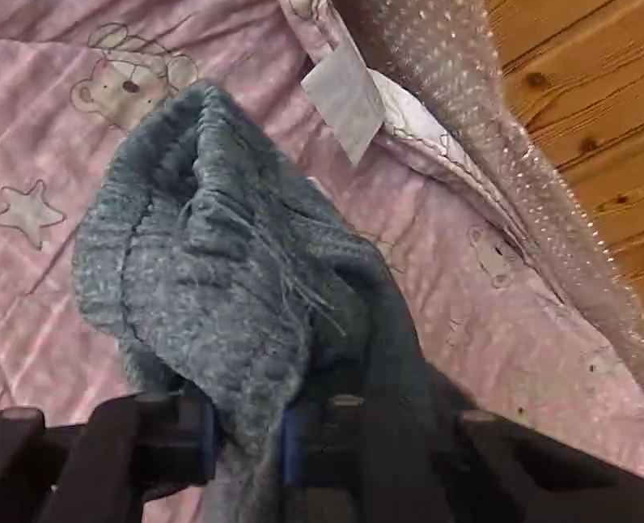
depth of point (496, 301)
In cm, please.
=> 40.1 cm
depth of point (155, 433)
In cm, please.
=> 9.3 cm
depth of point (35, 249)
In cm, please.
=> 21.4 cm
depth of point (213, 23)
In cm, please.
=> 28.3 cm
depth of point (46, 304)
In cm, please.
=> 21.2 cm
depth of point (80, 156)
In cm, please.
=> 23.7 cm
